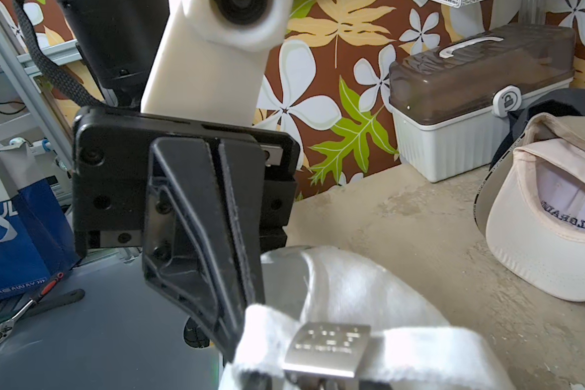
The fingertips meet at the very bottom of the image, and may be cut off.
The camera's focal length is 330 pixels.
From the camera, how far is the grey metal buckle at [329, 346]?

9 cm

